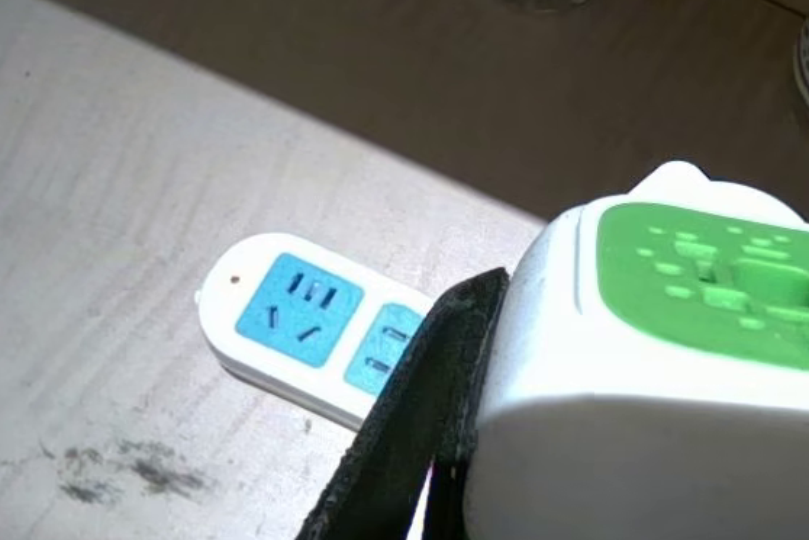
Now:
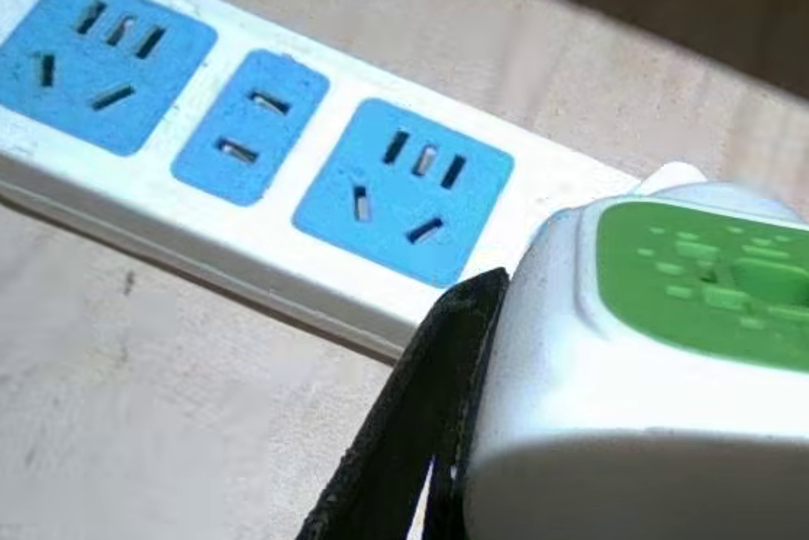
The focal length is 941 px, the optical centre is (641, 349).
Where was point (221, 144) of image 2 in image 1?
[368, 361]
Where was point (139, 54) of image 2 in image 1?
[322, 305]
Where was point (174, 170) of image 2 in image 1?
[345, 377]
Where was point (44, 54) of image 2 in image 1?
[271, 307]
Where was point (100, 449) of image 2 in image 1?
[296, 526]
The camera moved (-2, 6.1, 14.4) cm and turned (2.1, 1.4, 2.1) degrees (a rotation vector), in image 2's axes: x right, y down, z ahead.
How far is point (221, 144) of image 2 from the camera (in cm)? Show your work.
In image 1: (368, 361)
Lens distortion: small
Corrected for the turn = (368, 361) rotated by (-2.1, -1.4, -2.1) degrees = (344, 406)
Disparity in y = 406 - 144 = 262 px
Pixels from centre = 406 - 349 = 57 px
Depth = (focal length * move down - pixels from centre * move ahead) / disparity = (941 * 6.1 - 57 * 14.4) / 262 = (5740.1 - 820.8) / 262 = 4919.3 / 262 = 18.8 cm
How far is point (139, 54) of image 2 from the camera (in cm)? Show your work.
In image 1: (322, 305)
Lens distortion: small
Corrected for the turn = (322, 305) rotated by (-2.1, -1.4, -2.1) degrees = (296, 352)
Disparity in y = 352 - 54 = 298 px
Pixels from centre = 352 - 349 = 3 px
Depth = (focal length * move down - pixels from centre * move ahead) / disparity = (941 * 6.1 - 3 * 14.4) / 298 = (5740.1 - 43.2) / 298 = 5696.9 / 298 = 19.1 cm
